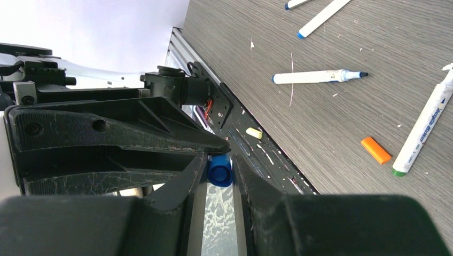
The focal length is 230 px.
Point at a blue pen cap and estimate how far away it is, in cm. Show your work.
Position in the image: (219, 166)
Endpoints: (220, 155), (220, 186)
Span in the image = 186 − 155 = 31 px
Real span ≈ 1.9 cm
Depth = focal length × real span / span in the image = 230 × 1.9 / 31 = 14.1 cm
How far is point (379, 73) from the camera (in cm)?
24.6
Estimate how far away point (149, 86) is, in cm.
44.2
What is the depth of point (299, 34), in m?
0.316
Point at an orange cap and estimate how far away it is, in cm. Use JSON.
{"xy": [375, 149], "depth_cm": 24.3}
